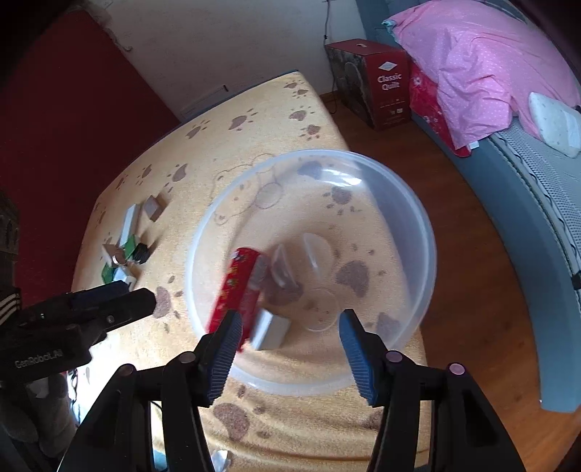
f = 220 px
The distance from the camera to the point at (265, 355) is 7.3 inches.
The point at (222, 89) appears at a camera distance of 49.0 inches.
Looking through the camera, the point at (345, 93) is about 47.8 inches away.
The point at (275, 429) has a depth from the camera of 6.1 inches.
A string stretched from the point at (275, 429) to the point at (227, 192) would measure 9.6 inches.
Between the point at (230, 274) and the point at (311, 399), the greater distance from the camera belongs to the point at (230, 274).
